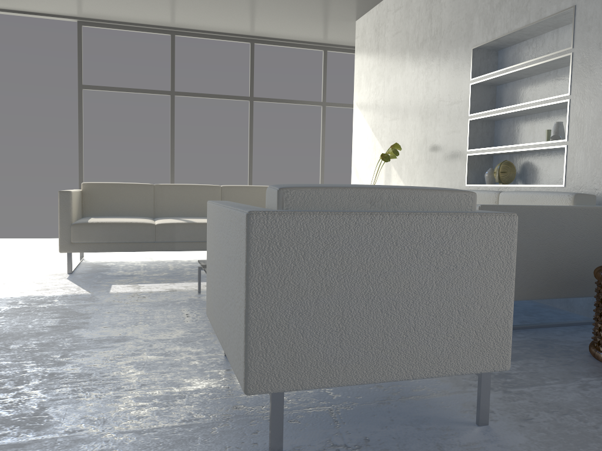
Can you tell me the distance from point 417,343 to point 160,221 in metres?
2.94

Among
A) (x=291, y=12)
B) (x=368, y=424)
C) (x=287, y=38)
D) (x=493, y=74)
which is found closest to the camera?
(x=368, y=424)

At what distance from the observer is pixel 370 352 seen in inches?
51.6

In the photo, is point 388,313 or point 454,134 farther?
point 454,134

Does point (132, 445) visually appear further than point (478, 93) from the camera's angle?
No

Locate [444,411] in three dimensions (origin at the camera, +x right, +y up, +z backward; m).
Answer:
(0.42, -0.55, -1.54)

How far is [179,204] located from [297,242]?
339cm

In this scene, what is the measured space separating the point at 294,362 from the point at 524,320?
1821 millimetres

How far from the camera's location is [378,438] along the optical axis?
136cm

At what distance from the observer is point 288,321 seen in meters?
1.24

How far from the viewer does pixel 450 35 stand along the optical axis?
13.1ft

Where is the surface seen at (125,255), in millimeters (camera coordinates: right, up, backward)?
(-1585, -274, -4710)

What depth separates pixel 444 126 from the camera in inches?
160

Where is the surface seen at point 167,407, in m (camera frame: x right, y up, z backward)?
(-0.39, -0.53, -1.52)

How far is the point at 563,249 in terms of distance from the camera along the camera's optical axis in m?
2.44

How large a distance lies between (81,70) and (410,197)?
18.4ft

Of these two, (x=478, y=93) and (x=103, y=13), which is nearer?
(x=478, y=93)

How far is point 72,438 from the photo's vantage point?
4.34 ft

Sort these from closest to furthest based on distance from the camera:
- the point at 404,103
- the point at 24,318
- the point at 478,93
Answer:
1. the point at 24,318
2. the point at 478,93
3. the point at 404,103

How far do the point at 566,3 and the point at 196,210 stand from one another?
308 cm

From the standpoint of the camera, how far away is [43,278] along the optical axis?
3.53m

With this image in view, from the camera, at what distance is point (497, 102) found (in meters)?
3.79

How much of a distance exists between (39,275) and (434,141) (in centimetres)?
312
